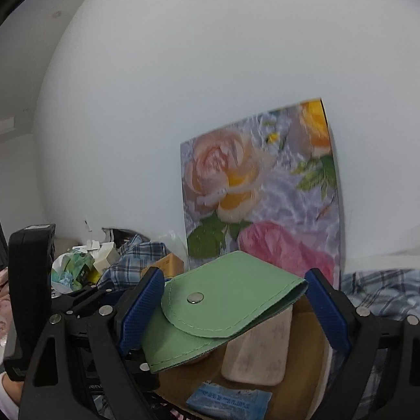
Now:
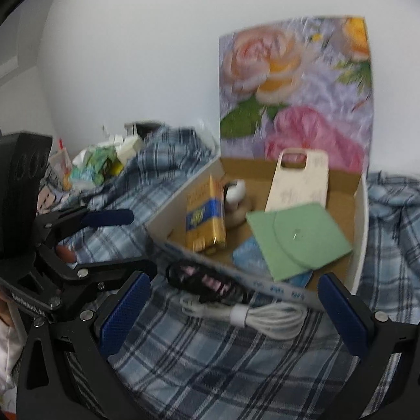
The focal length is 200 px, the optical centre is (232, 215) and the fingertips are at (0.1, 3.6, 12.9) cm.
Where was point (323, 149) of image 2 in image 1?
[290, 267]
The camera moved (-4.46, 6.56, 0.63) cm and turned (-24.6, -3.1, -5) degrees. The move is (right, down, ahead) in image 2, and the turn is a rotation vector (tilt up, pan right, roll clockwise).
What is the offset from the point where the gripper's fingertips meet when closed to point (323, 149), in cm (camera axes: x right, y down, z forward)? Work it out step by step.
Same point in image 1: (290, 267)
Lens distortion: too large to triangulate
Estimated depth: about 28.6 cm
Right of the camera: about 14.6 cm
Down from the camera: about -10.6 cm
Offset = (right, down, depth) - fingertips = (14.6, -10.6, 28.6) - (0.1, 3.6, 12.9) = (14.5, -14.2, 15.7) cm
Would closing now pinch that exact spot? no
